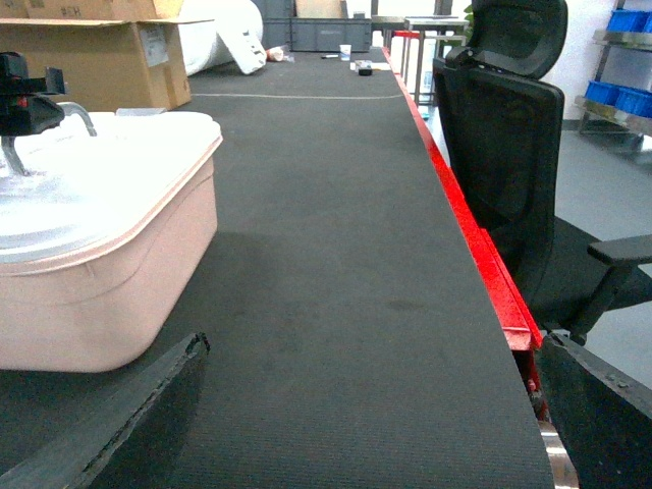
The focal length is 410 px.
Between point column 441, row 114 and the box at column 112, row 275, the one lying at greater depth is point column 441, row 114.
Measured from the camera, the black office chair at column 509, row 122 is 85.8 cm away.
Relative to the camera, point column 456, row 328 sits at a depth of 41.9 cm.
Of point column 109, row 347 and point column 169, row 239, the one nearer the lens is point column 109, row 347.
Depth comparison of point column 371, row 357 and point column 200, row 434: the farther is point column 371, row 357.
